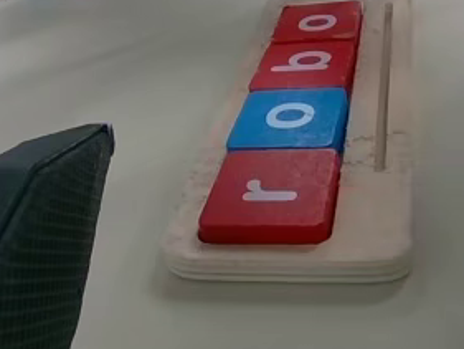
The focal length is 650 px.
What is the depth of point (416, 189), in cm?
16.1
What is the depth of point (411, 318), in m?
0.13
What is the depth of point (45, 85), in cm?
24.6
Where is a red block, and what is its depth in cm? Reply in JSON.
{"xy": [271, 197], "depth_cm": 15.0}
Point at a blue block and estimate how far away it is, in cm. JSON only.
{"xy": [307, 116], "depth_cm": 17.6}
